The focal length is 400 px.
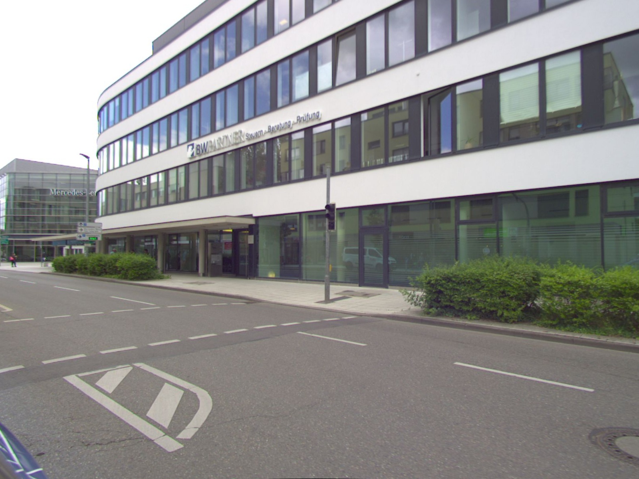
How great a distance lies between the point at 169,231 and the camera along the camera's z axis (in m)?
26.5

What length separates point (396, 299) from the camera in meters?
12.2

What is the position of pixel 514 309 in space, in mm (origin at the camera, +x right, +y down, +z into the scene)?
(4159, 1462, 8527)

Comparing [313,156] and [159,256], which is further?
[159,256]

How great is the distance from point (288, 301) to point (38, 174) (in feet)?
265

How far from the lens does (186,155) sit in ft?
82.6

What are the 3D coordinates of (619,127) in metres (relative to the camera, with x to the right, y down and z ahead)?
(7.78, -2.82, 10.37)

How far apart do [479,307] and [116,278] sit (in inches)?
771

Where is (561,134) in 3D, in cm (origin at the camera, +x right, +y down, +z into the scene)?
(684, -288, 1129)

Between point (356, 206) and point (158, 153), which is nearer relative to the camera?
point (356, 206)

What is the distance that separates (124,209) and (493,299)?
3134 centimetres

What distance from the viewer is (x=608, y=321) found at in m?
7.70

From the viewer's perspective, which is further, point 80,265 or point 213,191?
point 80,265

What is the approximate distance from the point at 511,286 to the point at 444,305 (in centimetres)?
166

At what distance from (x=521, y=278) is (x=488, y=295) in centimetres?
76

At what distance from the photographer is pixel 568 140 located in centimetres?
1116

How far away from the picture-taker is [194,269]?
98.0 feet

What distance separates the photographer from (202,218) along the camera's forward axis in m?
20.5

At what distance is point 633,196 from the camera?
34.0 ft

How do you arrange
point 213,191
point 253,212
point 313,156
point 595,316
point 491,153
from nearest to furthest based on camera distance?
1. point 595,316
2. point 491,153
3. point 313,156
4. point 253,212
5. point 213,191

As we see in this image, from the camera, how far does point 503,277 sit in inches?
341

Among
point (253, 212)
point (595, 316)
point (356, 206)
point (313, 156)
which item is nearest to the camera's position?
point (595, 316)

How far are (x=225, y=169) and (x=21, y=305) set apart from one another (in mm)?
18247
